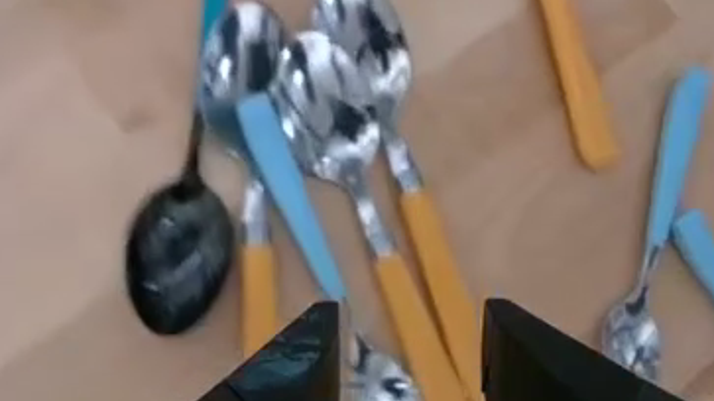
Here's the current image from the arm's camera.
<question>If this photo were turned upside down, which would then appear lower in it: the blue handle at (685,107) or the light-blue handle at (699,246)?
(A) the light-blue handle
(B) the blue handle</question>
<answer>B</answer>
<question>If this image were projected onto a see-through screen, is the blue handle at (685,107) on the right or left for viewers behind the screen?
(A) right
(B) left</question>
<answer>B</answer>
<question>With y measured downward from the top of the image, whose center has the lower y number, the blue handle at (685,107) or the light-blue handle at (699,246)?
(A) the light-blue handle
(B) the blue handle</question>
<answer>B</answer>
